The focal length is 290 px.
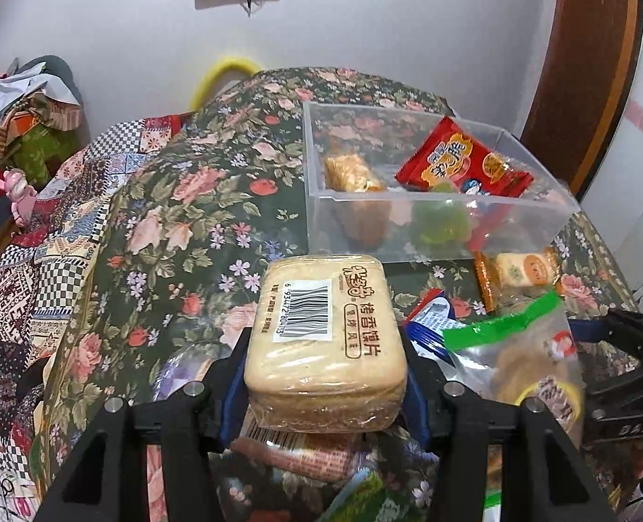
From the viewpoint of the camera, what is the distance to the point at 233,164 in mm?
310

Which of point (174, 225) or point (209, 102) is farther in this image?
point (209, 102)

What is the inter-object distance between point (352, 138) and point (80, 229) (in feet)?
1.925

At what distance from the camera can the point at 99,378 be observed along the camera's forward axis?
17.8 centimetres

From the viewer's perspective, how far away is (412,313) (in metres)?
0.191

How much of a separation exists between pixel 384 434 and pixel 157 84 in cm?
158.9

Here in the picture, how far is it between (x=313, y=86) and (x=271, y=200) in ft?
1.461

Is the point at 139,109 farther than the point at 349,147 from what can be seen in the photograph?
Yes

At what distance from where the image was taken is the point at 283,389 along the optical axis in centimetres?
8.3

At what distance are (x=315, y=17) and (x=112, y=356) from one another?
4.972 ft

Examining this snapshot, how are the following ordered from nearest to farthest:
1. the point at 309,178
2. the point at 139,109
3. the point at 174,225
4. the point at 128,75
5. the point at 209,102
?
1. the point at 309,178
2. the point at 174,225
3. the point at 209,102
4. the point at 128,75
5. the point at 139,109

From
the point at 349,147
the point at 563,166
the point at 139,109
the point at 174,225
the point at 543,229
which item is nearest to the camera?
the point at 543,229

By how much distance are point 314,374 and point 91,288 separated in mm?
303

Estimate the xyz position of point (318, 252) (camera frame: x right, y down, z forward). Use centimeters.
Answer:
(-0.2, -0.6, 20.3)

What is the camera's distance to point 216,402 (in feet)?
0.236

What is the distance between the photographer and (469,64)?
131.0 centimetres

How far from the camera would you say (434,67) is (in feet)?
4.349

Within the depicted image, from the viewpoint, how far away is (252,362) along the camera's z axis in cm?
8.8

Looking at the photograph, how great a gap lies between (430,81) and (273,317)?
1832mm

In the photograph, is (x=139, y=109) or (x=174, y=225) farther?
(x=139, y=109)

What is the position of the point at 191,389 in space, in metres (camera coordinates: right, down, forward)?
(-0.038, 0.038, 0.073)

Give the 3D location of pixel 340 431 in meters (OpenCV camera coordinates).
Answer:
(0.007, 0.065, 0.095)

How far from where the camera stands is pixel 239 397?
8.1 centimetres
